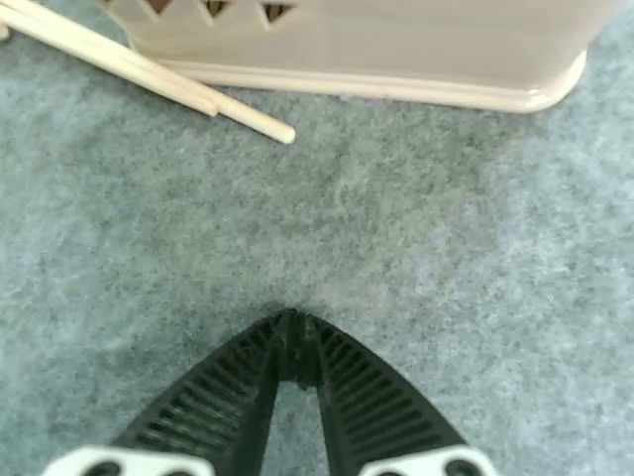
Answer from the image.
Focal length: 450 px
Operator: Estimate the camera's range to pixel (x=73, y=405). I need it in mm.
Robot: Maybe 150mm.
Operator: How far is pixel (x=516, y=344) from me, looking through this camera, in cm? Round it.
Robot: It's 14cm away.
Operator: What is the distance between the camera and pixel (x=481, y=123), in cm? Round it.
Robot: 15cm or so.
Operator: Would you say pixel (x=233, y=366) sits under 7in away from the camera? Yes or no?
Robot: Yes
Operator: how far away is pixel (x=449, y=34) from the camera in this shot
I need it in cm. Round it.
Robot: Roughly 13cm.
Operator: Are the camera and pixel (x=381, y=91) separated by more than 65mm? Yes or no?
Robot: Yes
